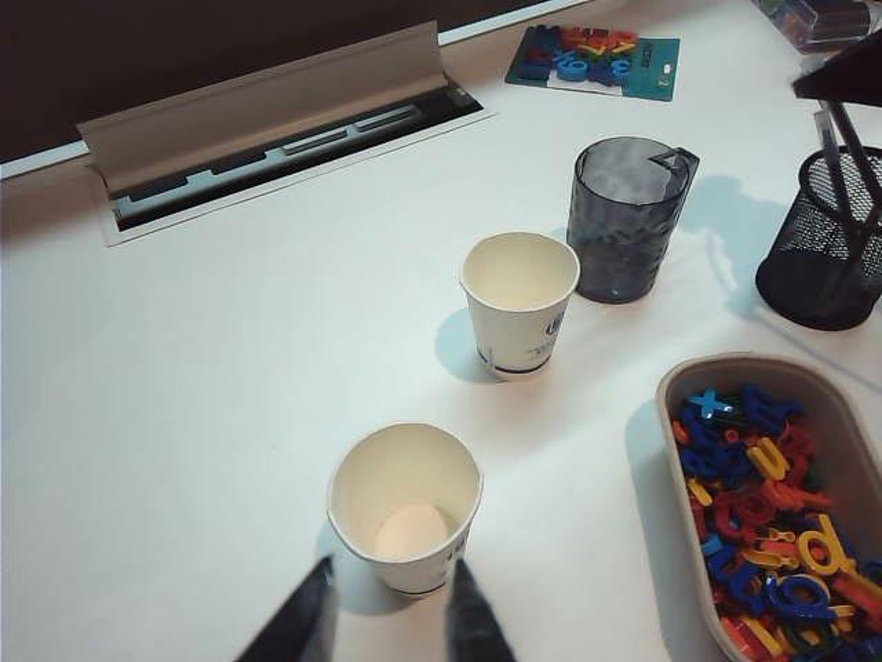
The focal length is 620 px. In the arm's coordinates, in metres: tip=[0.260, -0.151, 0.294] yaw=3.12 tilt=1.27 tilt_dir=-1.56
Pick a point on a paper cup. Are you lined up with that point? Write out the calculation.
Paper cup: at (404, 506)
Spot straight below the gripper: below the picture
Error right in the picture: about -0.043 m
Error up in the picture: about 0.144 m
Picture right, in the arm's axes = (cos(yaw), sin(yaw)) = (cos(3.12), sin(3.12)) = (-1.000, 0.022)
Picture up, in the arm's axes = (-sin(yaw), cos(yaw)) = (-0.022, -1.000)
Move = error right * picture right + error up * picture up = -0.043 * (-1.000, 0.022) + 0.144 * (-0.022, -1.000) = (0.040, -0.145) m
Goal = tip + move = (0.260, -0.151) + (0.040, -0.145) = (0.300, -0.296) m
Distance to move = sqrt(0.040^2 + (-0.145)^2) = 0.150 m
Lined up (within 0.02 m)? 0.150 >= 0.02, so no
